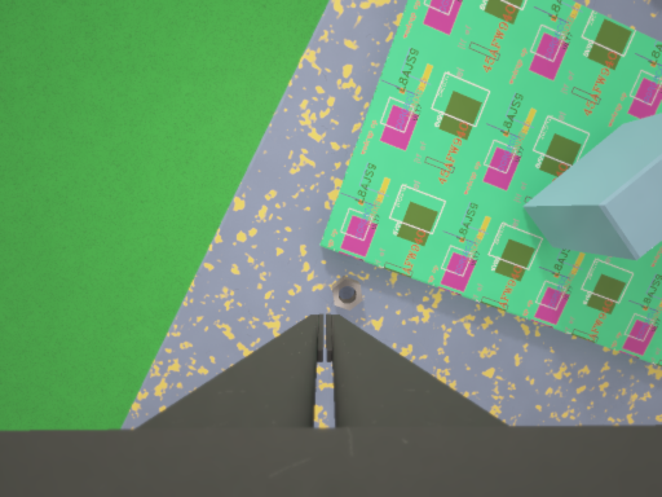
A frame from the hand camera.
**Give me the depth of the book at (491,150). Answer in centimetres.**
15.3 centimetres

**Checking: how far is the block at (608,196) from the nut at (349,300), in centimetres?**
12.3 centimetres

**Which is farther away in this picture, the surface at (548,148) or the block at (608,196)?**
the surface at (548,148)

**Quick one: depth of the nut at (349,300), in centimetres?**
16.7 centimetres

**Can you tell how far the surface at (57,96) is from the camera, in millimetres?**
898 millimetres

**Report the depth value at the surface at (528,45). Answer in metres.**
0.147 metres

